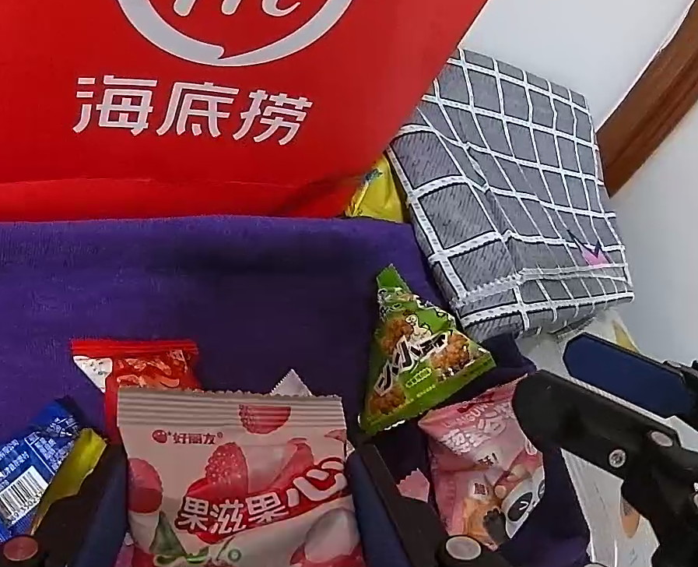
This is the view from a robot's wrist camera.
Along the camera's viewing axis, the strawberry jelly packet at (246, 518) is 9.9 cm out.
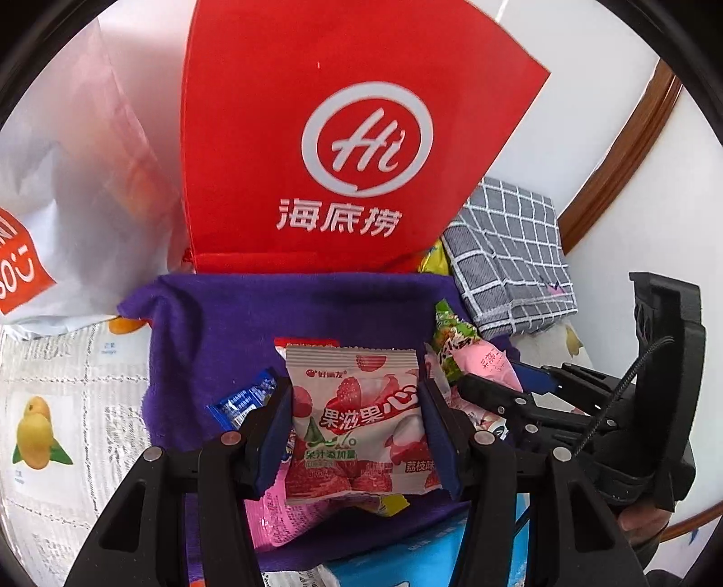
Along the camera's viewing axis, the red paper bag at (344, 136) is 13.9 cm out.
